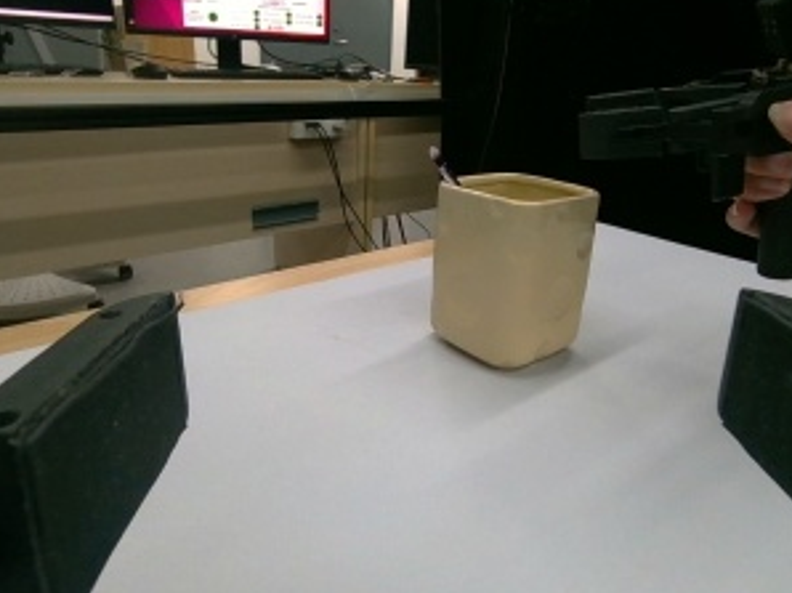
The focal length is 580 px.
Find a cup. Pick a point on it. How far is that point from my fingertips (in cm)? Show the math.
Where the fingertips would meet: pixel (438, 317), depth ~ 11.4 cm
Cup: pixel (514, 272), depth ~ 33.5 cm
Forward = object depth - fingertip depth = 33.5 - 11.4 = 22.1 cm
Right of the fingertips ~ 6.3 cm
Down from the fingertips ~ -1.1 cm
Distance = sqrt(forward**2 + right**2 + down**2) = sqrt(22.1**2 + 6.3**2 + (-1.1)**2) = 23.0 cm
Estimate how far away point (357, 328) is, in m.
0.420
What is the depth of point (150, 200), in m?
1.408
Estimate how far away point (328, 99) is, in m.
1.305
